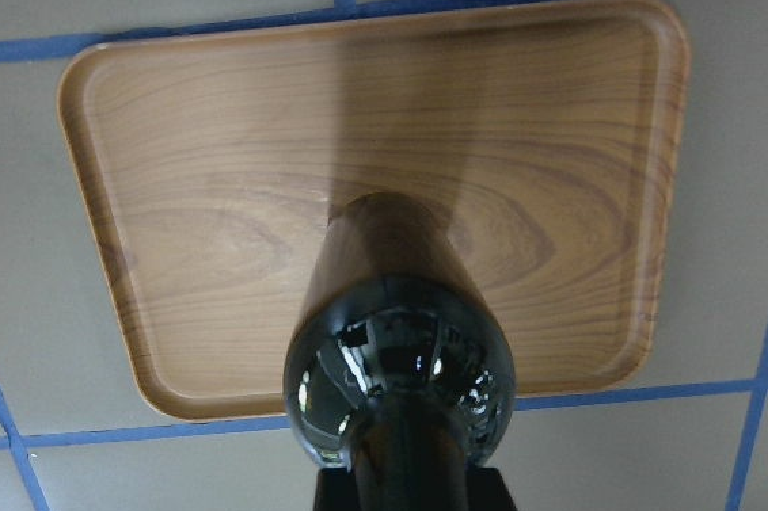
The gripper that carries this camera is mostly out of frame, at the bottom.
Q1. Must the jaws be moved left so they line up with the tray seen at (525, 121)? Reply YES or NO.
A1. NO

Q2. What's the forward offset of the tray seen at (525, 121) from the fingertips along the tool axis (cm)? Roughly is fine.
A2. 18

